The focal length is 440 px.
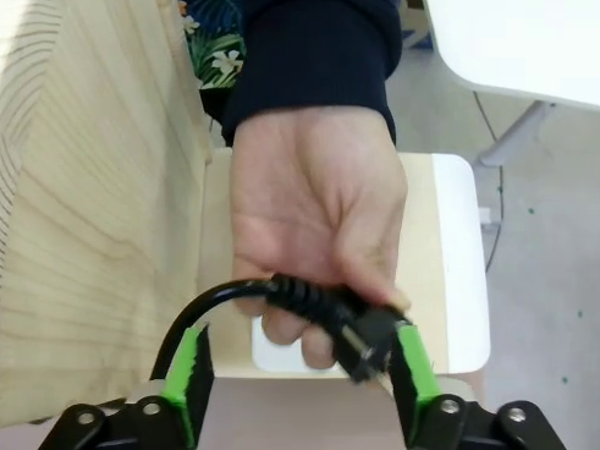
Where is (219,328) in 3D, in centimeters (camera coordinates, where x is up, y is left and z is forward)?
(-8.3, 6.5, 34.7)

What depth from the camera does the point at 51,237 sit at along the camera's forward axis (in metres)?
0.111

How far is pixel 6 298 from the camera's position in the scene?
0.086 m

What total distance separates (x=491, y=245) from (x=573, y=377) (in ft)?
1.912

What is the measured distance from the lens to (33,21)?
0.088 metres

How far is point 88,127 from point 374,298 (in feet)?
0.426

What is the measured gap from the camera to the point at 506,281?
1397 mm

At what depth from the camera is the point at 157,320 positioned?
233mm

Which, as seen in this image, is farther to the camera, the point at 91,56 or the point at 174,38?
the point at 174,38

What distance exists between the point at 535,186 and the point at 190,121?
5.077 ft

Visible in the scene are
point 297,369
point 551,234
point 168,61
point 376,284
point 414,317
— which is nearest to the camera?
point 376,284

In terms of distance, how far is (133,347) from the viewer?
0.189 m

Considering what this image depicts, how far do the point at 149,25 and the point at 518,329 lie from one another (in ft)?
4.880

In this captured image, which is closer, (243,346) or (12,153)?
(12,153)

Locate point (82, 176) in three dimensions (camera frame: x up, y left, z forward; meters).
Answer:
(0.016, 0.070, 0.130)

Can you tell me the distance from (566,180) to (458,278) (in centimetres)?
149.0

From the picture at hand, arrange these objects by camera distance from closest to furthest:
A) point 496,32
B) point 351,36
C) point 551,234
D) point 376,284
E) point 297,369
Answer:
point 376,284 < point 351,36 < point 297,369 < point 496,32 < point 551,234

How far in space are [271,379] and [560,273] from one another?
4.657 feet

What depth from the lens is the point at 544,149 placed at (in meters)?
1.558

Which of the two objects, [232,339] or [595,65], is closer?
[232,339]

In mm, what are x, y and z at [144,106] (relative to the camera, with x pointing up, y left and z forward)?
(56, 74, 197)

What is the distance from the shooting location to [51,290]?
11.1cm

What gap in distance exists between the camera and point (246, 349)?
34.5 centimetres
